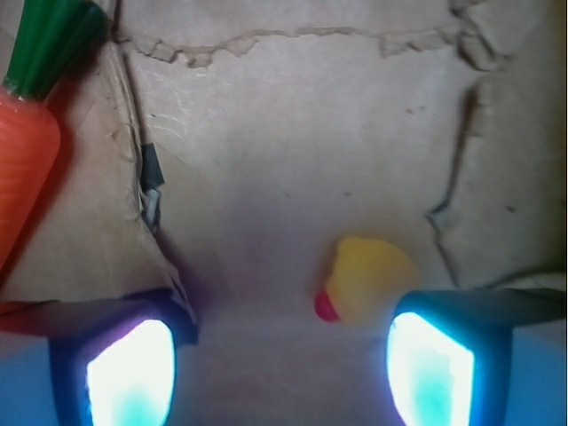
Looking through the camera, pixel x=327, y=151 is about 94 mm away.
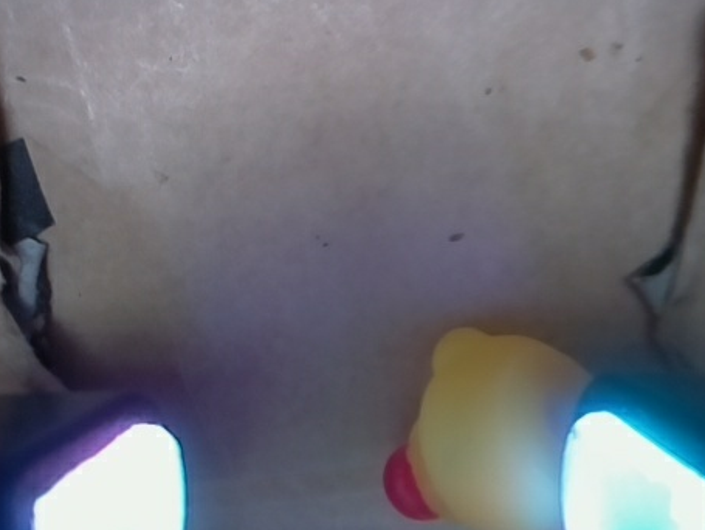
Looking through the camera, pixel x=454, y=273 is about 79 mm away.
